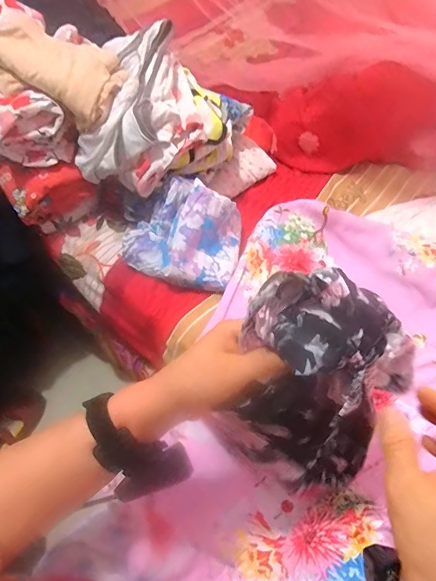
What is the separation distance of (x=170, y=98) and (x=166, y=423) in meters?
0.49

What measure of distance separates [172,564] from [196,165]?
0.56 m

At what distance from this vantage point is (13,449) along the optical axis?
323 mm

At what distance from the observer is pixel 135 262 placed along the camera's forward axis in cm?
64.9

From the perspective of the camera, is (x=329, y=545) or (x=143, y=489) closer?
(x=143, y=489)

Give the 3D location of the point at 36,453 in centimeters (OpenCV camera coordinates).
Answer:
(-15.6, 14.1, 32.6)

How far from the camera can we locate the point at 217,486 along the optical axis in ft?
1.57

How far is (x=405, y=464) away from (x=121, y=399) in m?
0.22

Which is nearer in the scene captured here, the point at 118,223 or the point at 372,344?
the point at 372,344

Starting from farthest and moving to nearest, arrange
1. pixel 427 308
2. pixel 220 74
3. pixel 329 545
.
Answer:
pixel 220 74 > pixel 427 308 > pixel 329 545

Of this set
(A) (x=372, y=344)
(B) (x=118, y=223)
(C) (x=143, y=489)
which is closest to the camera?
(A) (x=372, y=344)

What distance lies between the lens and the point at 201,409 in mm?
323

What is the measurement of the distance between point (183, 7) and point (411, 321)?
1.01 meters

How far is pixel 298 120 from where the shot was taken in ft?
2.43

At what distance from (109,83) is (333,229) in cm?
39.7

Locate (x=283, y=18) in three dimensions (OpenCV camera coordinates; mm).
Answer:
(174, -713, 1160)

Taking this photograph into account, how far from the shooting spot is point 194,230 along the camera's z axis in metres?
0.62

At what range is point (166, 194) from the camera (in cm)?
64.8

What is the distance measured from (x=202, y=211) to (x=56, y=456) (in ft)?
1.34

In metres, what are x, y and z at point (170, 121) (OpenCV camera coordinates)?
(-0.069, -0.240, 0.613)

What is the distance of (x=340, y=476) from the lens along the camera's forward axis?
0.47 metres

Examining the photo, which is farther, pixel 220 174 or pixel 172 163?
pixel 220 174

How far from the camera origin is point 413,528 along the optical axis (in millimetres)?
239
